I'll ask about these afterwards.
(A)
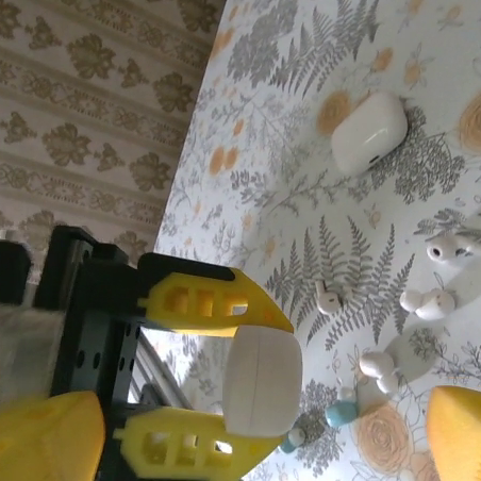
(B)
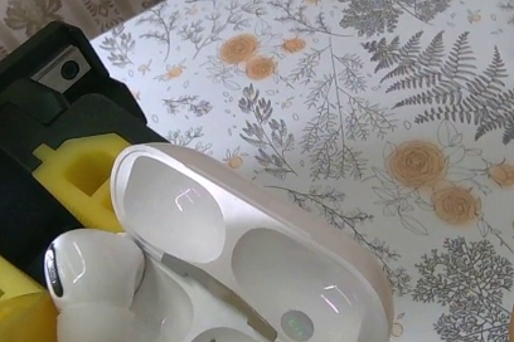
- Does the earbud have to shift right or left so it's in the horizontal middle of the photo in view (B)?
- Right.
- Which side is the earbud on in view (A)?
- Right.
